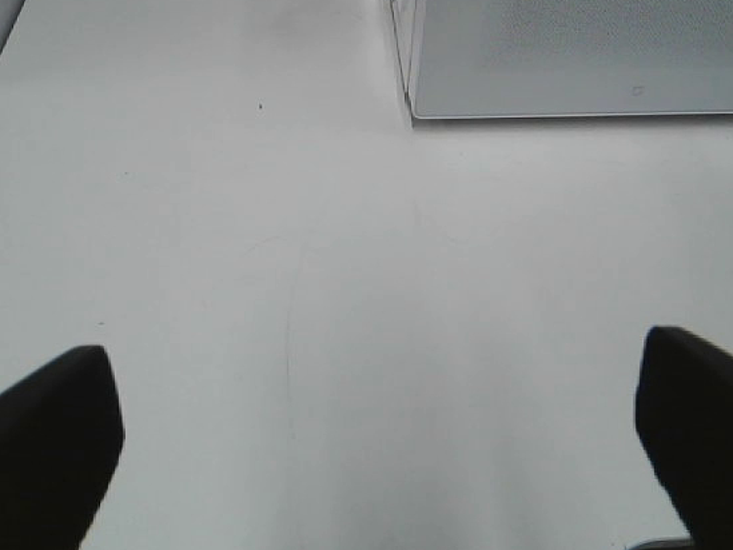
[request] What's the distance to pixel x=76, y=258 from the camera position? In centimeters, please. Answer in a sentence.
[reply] The depth of pixel x=76, y=258 is 44.0 centimeters.
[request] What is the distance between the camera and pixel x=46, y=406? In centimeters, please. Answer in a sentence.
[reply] Pixel x=46, y=406 has a depth from the camera of 9.8 centimeters.
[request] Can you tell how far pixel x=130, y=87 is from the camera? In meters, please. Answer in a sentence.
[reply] The estimated depth of pixel x=130, y=87 from the camera is 0.559 meters.
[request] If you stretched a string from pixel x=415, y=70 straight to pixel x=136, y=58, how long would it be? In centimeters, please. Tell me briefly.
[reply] Straight-line distance, pixel x=415, y=70 to pixel x=136, y=58: 26.3 centimeters.
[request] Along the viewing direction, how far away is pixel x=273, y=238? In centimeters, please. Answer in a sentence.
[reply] Pixel x=273, y=238 sits 45.4 centimeters from the camera.
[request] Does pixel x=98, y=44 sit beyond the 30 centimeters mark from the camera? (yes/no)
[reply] yes
